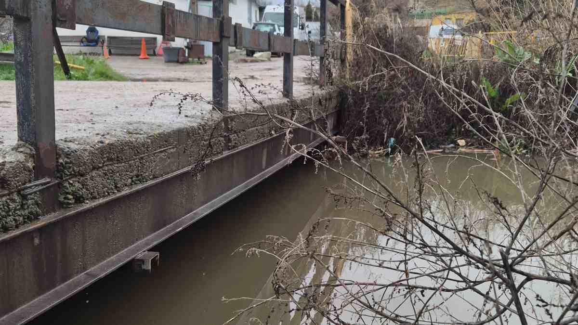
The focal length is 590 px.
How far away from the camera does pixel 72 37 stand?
2369 cm

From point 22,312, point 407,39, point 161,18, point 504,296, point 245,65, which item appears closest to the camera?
point 22,312

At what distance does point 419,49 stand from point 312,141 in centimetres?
314

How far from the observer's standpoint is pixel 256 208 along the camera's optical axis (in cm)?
561

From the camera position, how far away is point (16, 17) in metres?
2.04

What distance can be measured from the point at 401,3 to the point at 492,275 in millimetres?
8586

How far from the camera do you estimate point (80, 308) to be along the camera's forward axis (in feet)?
11.0

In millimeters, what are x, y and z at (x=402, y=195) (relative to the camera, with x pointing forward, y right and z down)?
(5758, 1118, 322)

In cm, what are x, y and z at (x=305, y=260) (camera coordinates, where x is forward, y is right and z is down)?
(420, 12, 70)

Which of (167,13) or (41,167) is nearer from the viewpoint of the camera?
(41,167)

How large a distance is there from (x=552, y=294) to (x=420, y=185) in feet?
6.90

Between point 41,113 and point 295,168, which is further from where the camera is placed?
point 295,168

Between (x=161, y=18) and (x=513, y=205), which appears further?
(x=513, y=205)

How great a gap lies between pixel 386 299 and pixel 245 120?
1936 millimetres

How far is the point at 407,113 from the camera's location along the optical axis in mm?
6762

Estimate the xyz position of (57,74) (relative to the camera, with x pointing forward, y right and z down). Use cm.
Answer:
(934, -369, -140)

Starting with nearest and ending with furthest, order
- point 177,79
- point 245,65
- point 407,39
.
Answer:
point 407,39, point 177,79, point 245,65

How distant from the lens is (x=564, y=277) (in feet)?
10.0

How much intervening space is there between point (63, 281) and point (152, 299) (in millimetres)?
1287

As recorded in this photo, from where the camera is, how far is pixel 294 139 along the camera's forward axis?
562cm

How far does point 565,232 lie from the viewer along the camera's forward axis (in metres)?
1.87

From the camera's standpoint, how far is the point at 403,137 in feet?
26.9

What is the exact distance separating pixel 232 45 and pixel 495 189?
3887 mm
